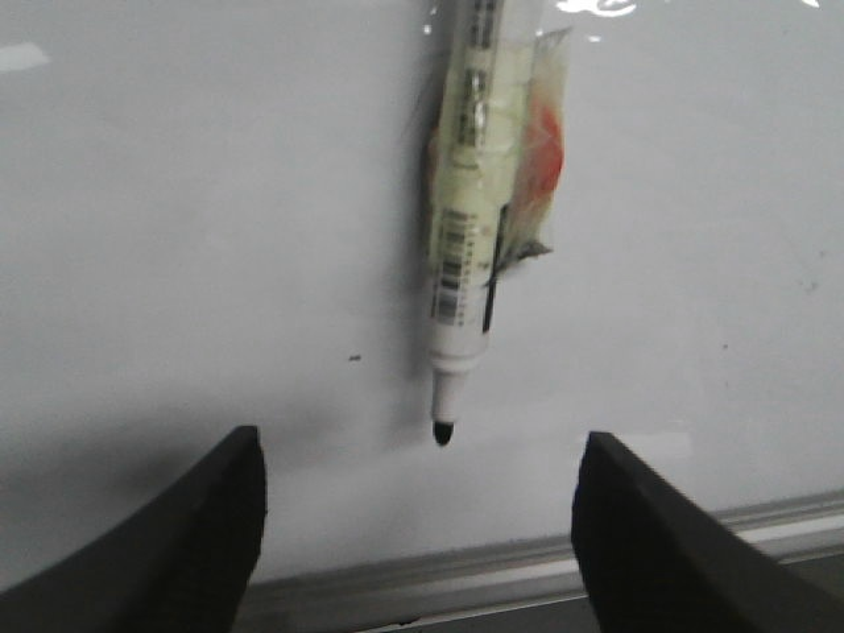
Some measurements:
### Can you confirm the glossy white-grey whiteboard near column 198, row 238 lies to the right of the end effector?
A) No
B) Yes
A) No

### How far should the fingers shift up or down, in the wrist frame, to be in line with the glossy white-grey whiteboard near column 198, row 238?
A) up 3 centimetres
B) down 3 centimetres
A) up 3 centimetres

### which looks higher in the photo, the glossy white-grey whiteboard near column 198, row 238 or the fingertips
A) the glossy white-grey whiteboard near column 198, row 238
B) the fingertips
A) the glossy white-grey whiteboard near column 198, row 238

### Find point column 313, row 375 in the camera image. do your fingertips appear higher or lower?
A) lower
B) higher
A) lower

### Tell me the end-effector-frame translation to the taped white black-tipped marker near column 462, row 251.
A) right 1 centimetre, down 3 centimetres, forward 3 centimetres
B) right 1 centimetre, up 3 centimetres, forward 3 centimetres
B) right 1 centimetre, up 3 centimetres, forward 3 centimetres

